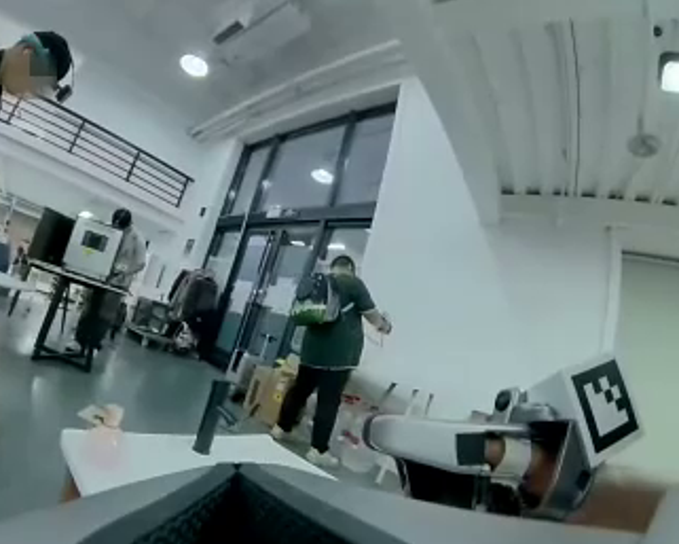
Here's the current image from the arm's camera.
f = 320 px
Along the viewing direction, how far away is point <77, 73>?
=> approx. 13.7 feet
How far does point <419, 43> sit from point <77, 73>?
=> approx. 20.6 feet
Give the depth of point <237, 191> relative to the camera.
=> approx. 19.0 feet
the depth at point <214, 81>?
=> approx. 17.4 feet
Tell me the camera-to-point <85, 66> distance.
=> approx. 14.0 feet
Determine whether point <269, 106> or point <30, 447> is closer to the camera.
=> point <30, 447>
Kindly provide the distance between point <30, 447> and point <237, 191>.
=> approx. 18.2 feet
